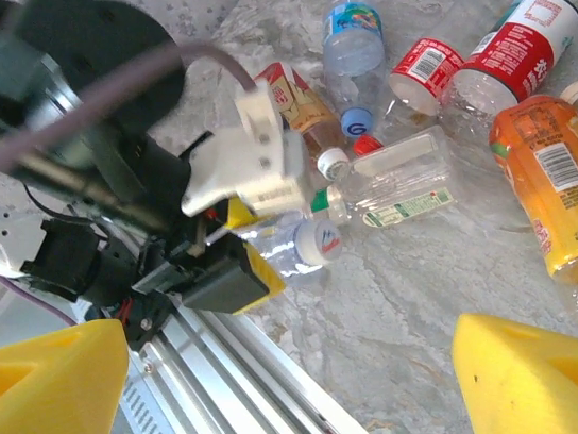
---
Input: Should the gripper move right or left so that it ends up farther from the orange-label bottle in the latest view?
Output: left
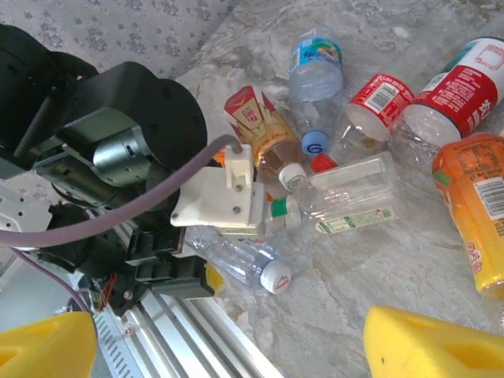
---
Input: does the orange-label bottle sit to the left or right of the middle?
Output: right
